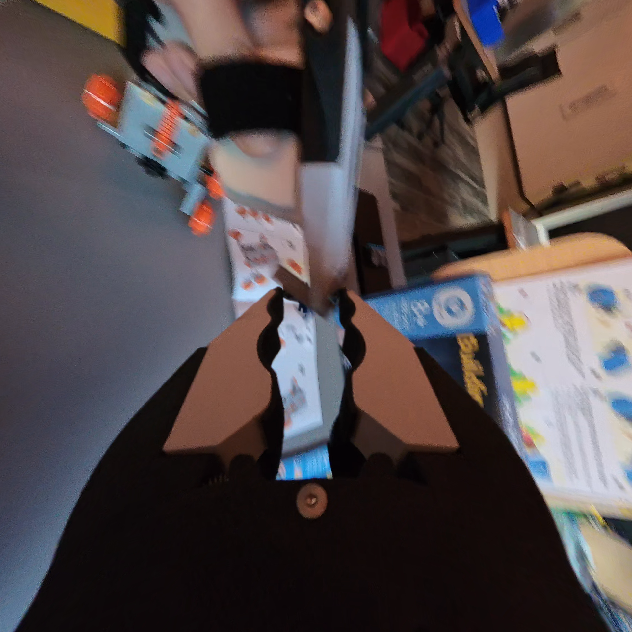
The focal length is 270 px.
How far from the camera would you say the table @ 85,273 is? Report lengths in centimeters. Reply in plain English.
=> Looks like 24.5 centimeters.
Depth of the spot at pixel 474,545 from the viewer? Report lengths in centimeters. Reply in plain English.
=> Depth: 4.5 centimeters.
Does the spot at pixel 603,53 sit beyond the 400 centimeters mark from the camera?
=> yes
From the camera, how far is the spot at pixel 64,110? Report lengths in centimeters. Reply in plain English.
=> It's about 25.1 centimeters away.
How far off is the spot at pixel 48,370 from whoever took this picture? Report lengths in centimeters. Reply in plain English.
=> Its depth is about 22.1 centimeters.
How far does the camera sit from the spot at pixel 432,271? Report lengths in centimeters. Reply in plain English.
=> Looks like 157.4 centimeters.
